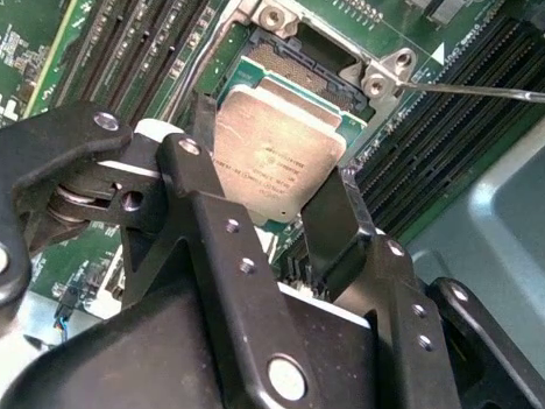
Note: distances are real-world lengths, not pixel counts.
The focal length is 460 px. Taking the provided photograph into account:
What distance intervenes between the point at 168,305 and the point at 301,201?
8.7 centimetres

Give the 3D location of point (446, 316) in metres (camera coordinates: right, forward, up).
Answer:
(0.041, 0.114, -0.026)

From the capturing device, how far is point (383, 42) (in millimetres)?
168

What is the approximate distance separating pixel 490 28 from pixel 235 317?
0.15 m

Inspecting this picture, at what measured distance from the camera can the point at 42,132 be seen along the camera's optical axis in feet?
0.28

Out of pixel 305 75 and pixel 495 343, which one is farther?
pixel 305 75

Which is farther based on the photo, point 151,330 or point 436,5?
point 436,5

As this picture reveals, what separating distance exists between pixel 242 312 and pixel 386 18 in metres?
0.13

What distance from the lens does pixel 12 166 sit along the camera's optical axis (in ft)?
0.24

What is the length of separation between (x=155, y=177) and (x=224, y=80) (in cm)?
7.8

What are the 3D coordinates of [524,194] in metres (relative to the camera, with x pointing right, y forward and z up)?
(0.100, 0.191, 0.004)

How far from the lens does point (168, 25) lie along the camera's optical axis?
157 millimetres

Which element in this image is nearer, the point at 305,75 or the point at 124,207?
the point at 124,207

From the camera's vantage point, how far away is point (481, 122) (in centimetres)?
18.6

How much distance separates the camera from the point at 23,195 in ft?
0.24

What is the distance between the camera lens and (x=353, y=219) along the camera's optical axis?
128 mm

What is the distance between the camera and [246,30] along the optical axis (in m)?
0.16

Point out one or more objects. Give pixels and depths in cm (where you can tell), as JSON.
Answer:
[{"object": "thin wire locking lever", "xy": [514, 92]}, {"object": "cpu", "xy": [283, 170], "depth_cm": 14.4}]
